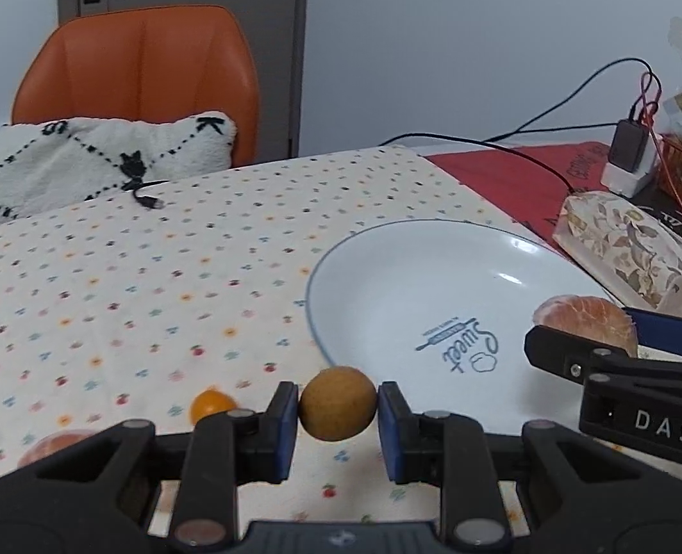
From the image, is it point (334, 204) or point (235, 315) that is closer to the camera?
point (235, 315)

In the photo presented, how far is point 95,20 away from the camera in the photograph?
2.460 ft

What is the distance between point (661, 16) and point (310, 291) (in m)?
0.826

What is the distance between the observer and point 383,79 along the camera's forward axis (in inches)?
53.28

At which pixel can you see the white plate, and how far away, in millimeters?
[391,269], 335 millimeters

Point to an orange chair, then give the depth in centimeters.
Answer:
[141, 77], 80.0 centimeters

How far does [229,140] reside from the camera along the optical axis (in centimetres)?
76.9

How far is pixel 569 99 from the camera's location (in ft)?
2.808

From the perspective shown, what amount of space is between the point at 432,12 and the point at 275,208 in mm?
964

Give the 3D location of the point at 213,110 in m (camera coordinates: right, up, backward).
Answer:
(-0.226, 0.296, -0.792)

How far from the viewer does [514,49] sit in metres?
0.930

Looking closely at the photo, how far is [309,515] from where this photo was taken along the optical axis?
203 millimetres

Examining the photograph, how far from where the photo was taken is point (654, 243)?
1.078ft

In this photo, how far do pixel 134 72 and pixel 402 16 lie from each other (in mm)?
775

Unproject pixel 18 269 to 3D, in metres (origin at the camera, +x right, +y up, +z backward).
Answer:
(-0.269, 0.007, -0.334)

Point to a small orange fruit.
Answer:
(213, 405)

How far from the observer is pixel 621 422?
12.6 centimetres

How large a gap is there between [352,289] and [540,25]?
872 mm

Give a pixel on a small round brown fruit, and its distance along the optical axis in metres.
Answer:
(338, 411), 0.144 metres

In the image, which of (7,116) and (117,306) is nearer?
(117,306)

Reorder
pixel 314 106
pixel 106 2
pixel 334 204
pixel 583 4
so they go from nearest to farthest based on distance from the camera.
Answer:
pixel 334 204, pixel 583 4, pixel 106 2, pixel 314 106
